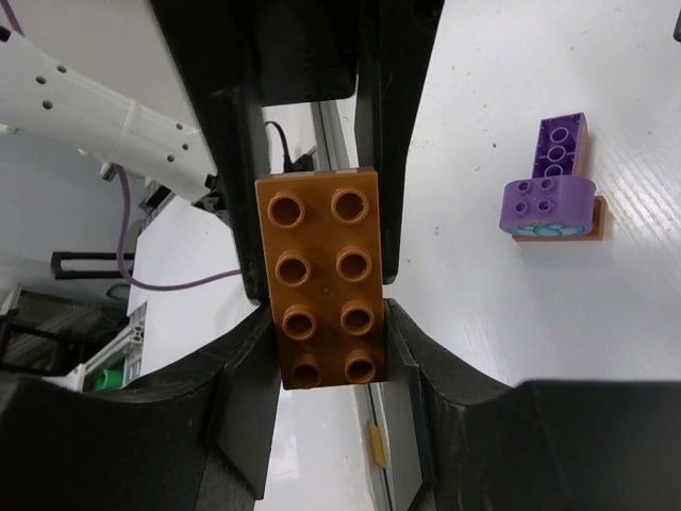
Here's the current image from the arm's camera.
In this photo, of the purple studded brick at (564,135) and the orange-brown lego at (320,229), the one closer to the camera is the orange-brown lego.
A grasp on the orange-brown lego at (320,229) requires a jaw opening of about 1.2 inches.
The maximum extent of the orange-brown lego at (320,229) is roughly 2.5 inches.
